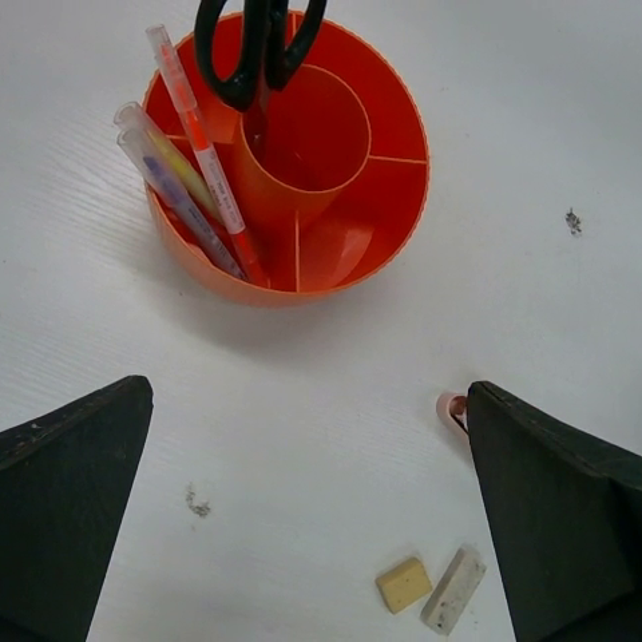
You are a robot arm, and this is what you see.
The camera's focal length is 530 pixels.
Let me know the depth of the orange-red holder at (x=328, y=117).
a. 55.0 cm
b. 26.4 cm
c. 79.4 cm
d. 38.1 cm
b

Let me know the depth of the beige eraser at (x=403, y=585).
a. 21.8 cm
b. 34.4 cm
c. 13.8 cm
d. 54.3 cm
b

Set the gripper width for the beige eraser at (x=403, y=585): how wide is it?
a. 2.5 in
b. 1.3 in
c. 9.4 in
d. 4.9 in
b

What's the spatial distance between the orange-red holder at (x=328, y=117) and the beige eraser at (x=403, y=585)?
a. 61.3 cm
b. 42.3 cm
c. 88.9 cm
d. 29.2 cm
d

